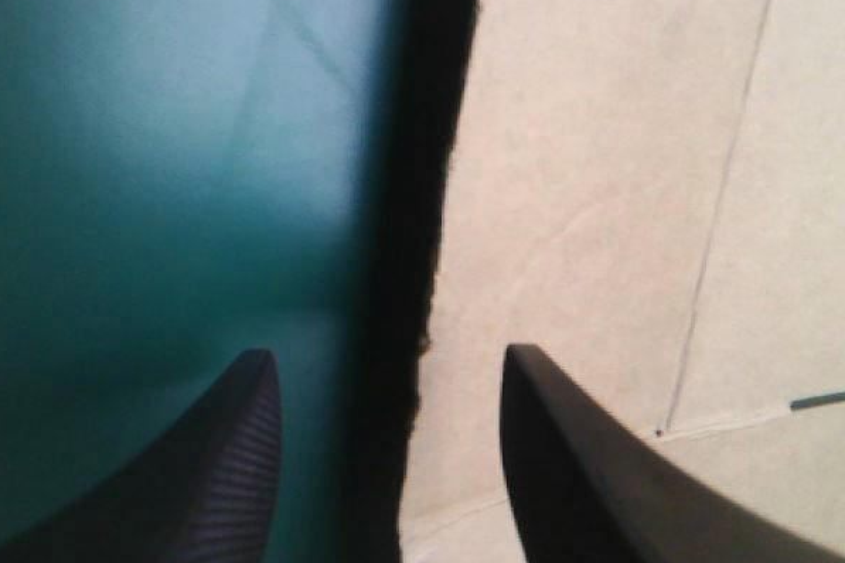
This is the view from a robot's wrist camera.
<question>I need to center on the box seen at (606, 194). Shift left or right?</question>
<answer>Right</answer>
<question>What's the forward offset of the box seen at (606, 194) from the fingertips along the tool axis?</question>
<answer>Approx. 2.3 in</answer>
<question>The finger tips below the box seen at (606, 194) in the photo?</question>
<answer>Yes</answer>
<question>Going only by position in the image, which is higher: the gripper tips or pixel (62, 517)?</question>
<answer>The gripper tips</answer>
